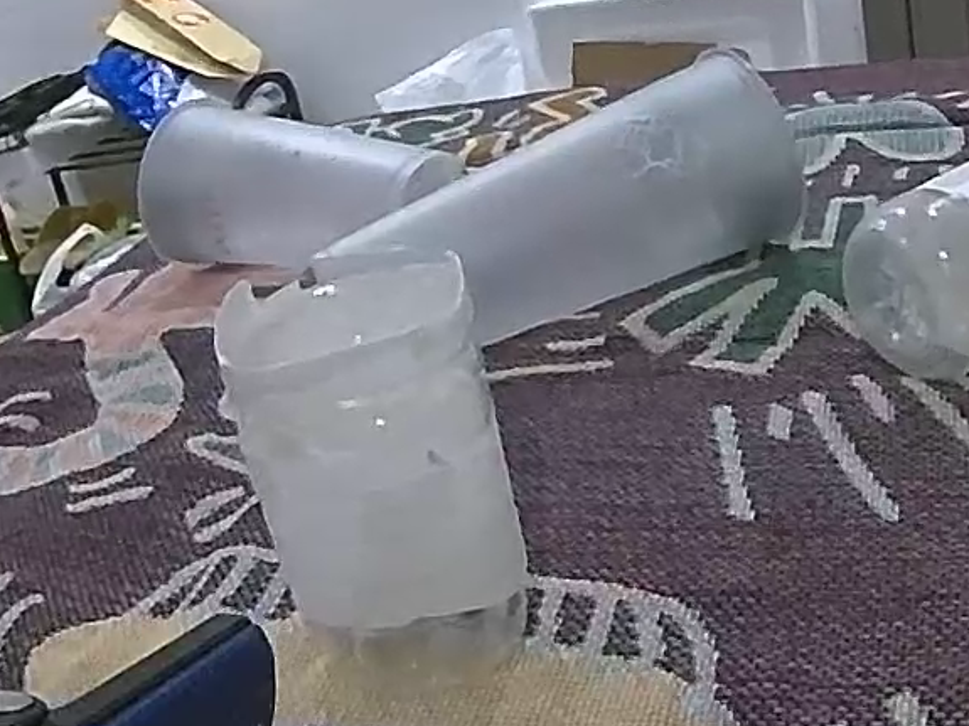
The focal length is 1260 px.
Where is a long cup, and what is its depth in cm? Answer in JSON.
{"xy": [678, 177], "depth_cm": 47.7}
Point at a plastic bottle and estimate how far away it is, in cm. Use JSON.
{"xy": [968, 260], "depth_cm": 38.9}
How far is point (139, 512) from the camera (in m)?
0.408
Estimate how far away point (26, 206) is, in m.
2.183
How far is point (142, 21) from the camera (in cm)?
203.7
